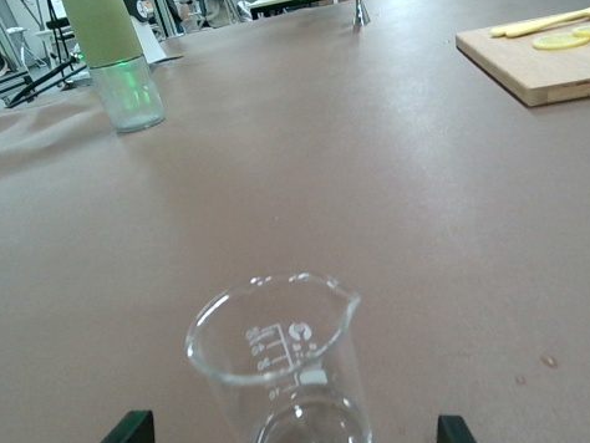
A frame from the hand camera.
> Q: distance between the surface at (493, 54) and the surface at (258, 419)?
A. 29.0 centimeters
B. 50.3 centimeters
B
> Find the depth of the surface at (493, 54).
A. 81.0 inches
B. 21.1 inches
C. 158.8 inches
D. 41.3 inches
B
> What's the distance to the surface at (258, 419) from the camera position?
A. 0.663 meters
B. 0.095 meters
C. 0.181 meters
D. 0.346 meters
C
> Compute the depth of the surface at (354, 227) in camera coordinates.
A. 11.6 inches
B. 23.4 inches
A
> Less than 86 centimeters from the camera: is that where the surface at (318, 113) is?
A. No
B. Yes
B
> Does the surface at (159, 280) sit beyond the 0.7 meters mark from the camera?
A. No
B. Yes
A
